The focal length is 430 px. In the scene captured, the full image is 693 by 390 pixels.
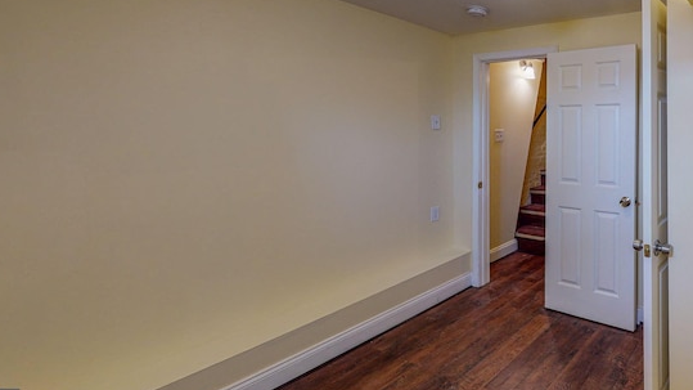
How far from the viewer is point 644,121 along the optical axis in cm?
167

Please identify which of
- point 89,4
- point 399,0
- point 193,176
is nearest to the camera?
point 89,4

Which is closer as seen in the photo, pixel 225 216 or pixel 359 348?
pixel 225 216

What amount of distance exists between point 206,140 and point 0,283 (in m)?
1.02

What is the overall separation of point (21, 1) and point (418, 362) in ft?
8.65

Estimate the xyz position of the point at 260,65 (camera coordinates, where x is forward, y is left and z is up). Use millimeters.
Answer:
(2427, 486, 735)

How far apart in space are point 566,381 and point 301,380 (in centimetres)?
149

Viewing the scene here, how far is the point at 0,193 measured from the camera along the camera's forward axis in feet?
5.48

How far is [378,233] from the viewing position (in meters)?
3.28

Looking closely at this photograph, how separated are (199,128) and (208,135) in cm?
6

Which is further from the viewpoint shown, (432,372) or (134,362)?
(432,372)

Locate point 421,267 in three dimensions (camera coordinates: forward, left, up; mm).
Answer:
(3494, -604, -580)

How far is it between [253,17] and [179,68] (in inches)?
21.5

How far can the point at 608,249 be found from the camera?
3081 mm

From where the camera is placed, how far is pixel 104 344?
1.96 metres

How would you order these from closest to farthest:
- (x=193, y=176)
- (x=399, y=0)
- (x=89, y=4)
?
(x=89, y=4), (x=193, y=176), (x=399, y=0)

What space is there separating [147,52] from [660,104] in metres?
2.30

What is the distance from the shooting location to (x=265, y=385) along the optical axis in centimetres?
235

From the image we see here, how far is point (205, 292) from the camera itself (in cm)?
229

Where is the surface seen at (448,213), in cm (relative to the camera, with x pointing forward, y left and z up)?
(396, -94, -16)

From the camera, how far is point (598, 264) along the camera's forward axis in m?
3.14

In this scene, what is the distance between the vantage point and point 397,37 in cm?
329
